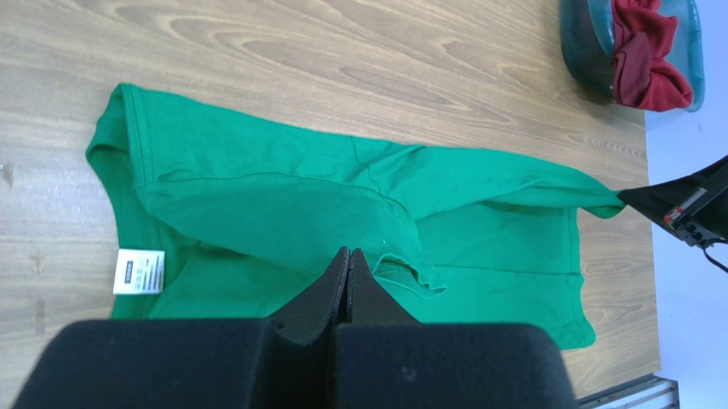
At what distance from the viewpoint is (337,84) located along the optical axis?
0.370 meters

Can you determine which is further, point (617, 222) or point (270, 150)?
point (617, 222)

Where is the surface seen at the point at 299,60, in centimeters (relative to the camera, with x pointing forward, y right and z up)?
(35.0, -6.3, 14.2)

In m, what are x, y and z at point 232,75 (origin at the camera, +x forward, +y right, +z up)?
(0.316, -0.114, 0.115)

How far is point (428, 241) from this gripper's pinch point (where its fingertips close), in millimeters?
274

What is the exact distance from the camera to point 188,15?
11.80 inches

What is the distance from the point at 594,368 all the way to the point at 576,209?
0.251 metres

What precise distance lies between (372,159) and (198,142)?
167 mm

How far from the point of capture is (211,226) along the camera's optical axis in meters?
0.255

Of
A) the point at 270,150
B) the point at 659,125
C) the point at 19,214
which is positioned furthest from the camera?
the point at 659,125

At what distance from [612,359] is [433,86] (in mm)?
537

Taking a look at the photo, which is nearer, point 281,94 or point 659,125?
point 281,94

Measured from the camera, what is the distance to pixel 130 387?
0.030m

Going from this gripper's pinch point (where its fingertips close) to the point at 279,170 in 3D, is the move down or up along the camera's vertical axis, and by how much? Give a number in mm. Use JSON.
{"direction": "up", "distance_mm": 52}

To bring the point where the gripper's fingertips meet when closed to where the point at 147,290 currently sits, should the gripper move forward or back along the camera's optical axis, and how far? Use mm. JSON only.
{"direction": "forward", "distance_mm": 108}

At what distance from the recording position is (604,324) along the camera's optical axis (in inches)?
23.55

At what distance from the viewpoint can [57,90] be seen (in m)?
0.251

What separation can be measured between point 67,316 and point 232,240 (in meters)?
0.121

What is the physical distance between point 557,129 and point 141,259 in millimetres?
576

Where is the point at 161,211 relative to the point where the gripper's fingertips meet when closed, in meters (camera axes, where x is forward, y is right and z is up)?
(0.104, -0.135, 0.017)

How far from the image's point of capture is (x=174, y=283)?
0.263 m

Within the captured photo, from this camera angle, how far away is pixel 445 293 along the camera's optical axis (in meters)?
0.418

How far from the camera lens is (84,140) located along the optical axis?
257mm

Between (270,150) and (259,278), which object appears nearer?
(259,278)

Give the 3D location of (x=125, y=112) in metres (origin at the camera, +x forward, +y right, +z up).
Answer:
(0.250, -0.164, 0.066)

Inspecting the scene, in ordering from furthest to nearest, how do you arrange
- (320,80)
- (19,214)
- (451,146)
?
1. (451,146)
2. (320,80)
3. (19,214)

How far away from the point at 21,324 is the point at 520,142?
21.54 inches
